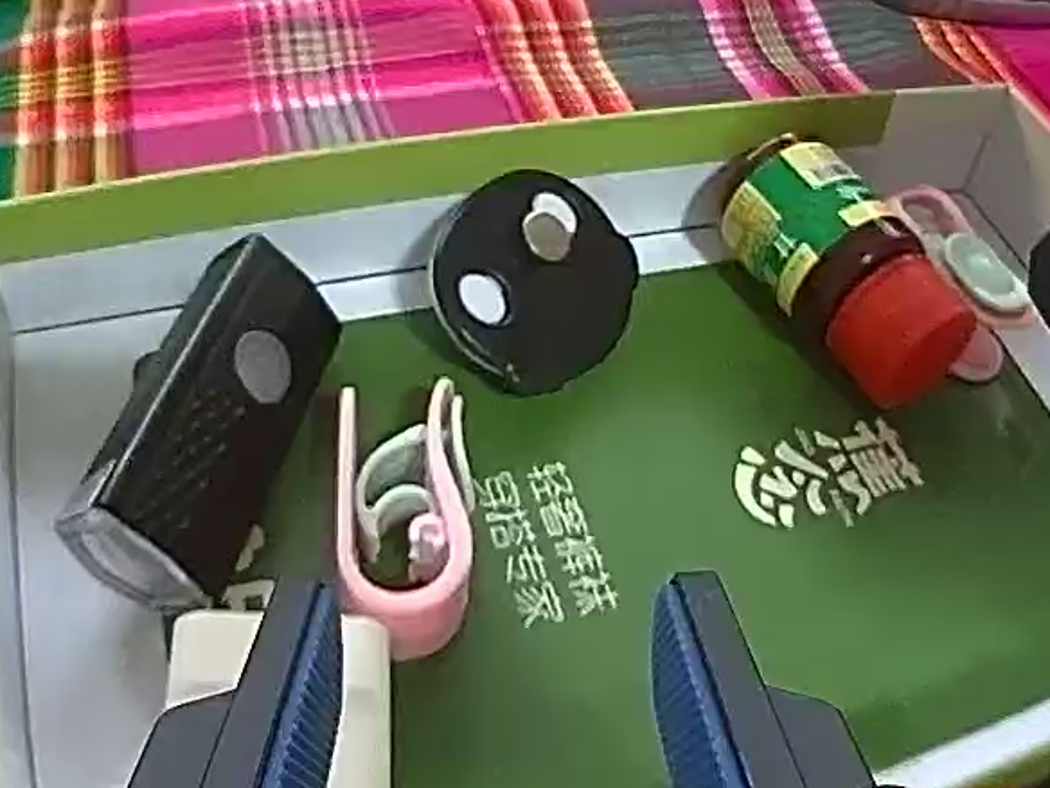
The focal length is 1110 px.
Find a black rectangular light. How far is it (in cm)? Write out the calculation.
Location: (204, 439)
Opposite edges: (133, 386), (285, 463)
Apparent span = sqrt((285 - 133)^2 + (463 - 386)^2) = 170 px
Physical span: about 2.8 cm
Distance from the camera = focal length * physical span / apparent span = 1110 * 2.8 / 170 = 18.3 cm
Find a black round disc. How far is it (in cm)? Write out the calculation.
Location: (529, 283)
Opposite edges: (457, 203), (599, 365)
Apparent span = sqrt((599 - 457)^2 + (365 - 203)^2) = 215 px
Physical span: about 4.1 cm
Distance from the camera = focal length * physical span / apparent span = 1110 * 4.1 / 215 = 21.2 cm
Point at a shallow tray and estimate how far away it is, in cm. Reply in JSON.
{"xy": [1031, 556], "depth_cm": 19.4}
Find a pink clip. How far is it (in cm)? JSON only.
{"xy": [403, 517], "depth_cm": 18.1}
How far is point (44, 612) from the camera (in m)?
0.172
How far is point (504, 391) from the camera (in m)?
0.213
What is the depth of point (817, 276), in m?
0.212
